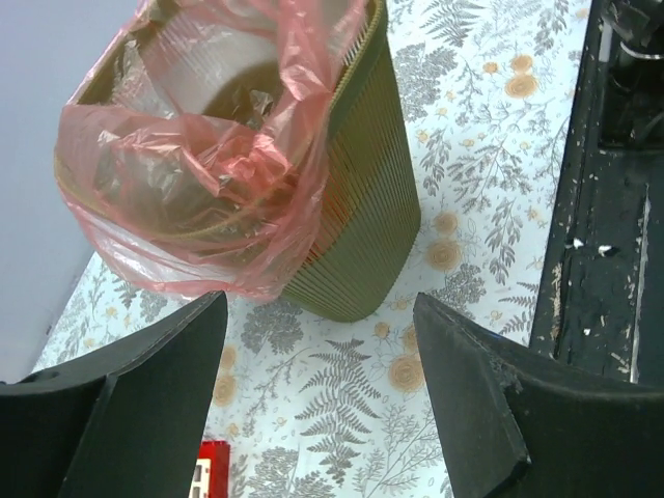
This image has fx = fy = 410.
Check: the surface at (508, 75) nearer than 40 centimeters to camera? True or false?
false
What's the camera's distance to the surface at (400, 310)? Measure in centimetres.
48.1 centimeters
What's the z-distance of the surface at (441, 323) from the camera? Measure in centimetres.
11.8 centimeters
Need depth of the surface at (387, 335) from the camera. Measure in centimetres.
47.6 centimeters
